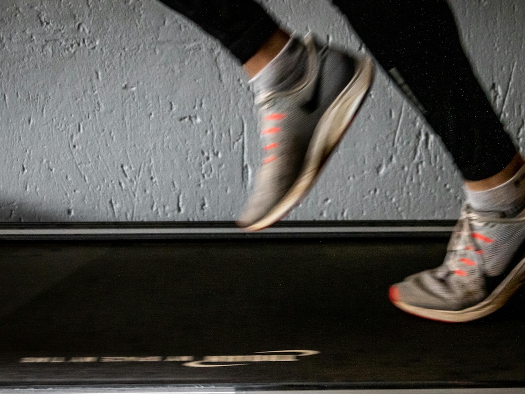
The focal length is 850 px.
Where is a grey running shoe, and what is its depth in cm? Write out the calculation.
Location: (304, 129)
Endpoints: (249, 230), (345, 53)
Apparent span = sqrt((345 - 249)**2 + (230 - 53)**2) = 201 px
Physical span ~ 24.9 cm
Distance from the camera = focal length * physical span / apparent span = 850 * 24.9 / 201 = 105.3 cm
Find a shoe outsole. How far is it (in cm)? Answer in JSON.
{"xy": [512, 277], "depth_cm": 116.6}
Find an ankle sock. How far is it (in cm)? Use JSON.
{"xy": [505, 194], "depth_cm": 112.3}
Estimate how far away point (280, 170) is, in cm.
104.6
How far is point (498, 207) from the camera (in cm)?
113.5
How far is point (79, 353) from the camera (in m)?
1.12
